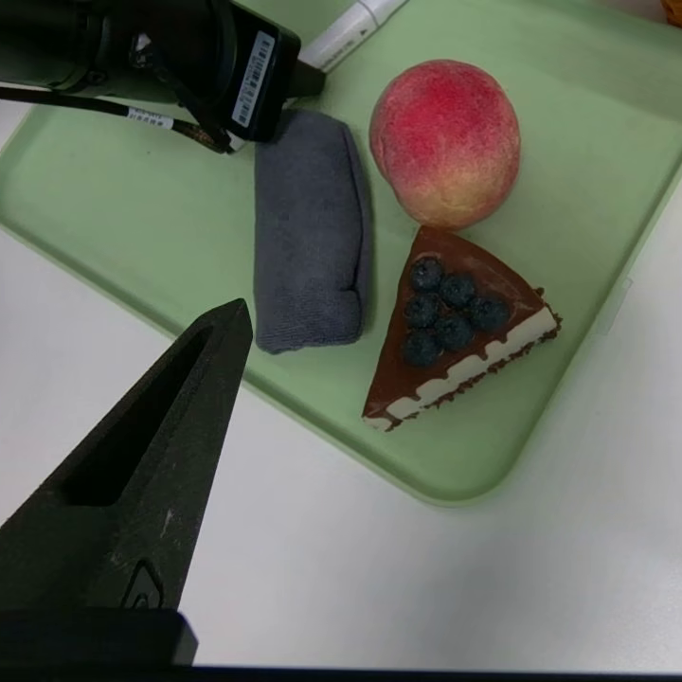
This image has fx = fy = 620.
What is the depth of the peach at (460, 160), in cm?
27.6
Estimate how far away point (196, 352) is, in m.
0.101
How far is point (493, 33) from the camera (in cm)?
34.5
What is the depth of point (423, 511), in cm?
29.1
